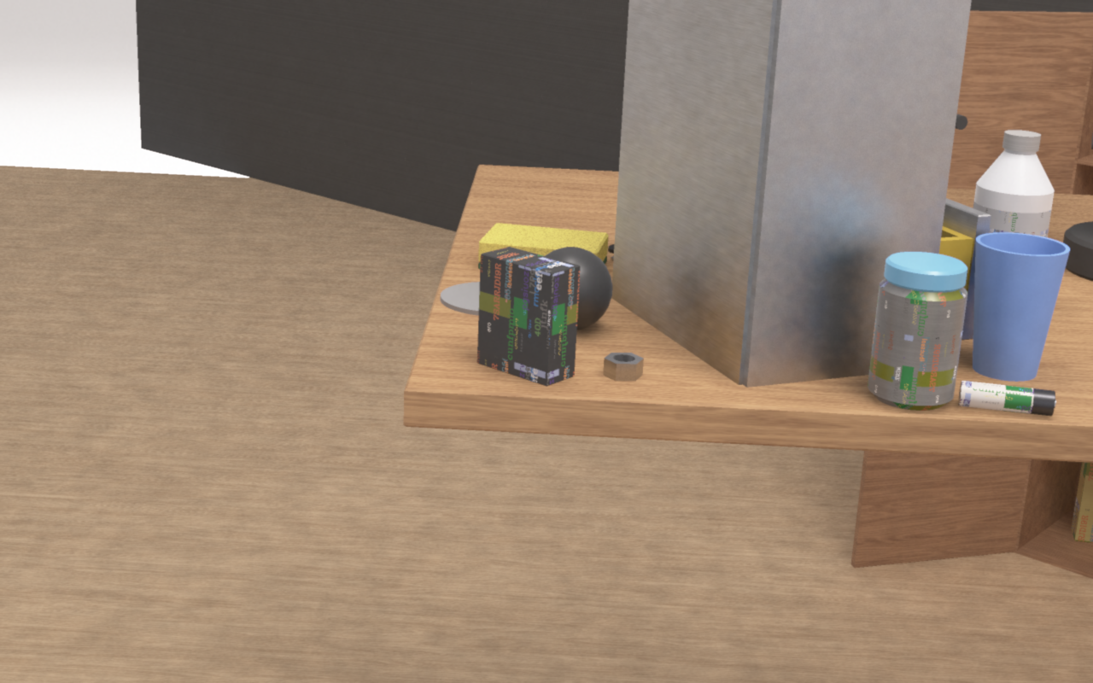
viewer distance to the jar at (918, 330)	109.3 cm
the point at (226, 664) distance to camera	253.8 cm
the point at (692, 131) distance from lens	118.6 cm
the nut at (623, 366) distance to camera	114.4 cm
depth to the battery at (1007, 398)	111.4 cm
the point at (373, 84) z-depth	535.5 cm
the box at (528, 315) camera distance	112.6 cm
